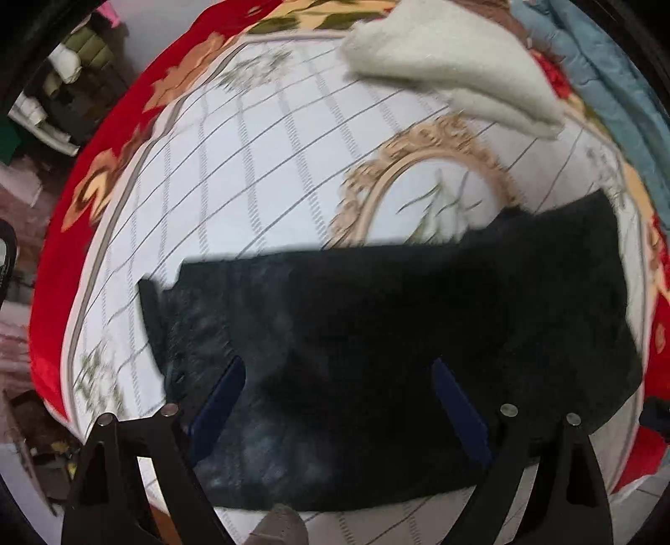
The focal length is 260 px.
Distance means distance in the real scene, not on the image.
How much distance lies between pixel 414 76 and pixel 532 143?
0.17 m

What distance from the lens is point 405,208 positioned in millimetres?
211

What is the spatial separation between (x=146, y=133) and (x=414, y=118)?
39.3 cm

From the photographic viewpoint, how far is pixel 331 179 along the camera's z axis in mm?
222

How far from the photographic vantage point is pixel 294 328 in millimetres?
176

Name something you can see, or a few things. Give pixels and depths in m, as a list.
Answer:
- bed (260, 176): 0.229 m

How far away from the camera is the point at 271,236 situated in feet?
0.70

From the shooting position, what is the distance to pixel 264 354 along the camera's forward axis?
0.17 m

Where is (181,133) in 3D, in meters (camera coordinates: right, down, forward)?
(-0.214, -0.206, 0.258)

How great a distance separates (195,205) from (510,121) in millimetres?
395

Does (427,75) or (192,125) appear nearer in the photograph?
(427,75)

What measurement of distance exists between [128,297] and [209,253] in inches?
4.70

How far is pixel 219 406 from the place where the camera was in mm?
81

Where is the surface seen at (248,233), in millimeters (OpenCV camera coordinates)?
(-79, -45, 216)

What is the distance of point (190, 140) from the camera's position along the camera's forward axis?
25.3 cm

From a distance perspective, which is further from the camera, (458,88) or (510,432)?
(458,88)

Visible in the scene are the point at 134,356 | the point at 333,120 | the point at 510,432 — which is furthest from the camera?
the point at 333,120

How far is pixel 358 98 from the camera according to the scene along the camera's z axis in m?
0.25
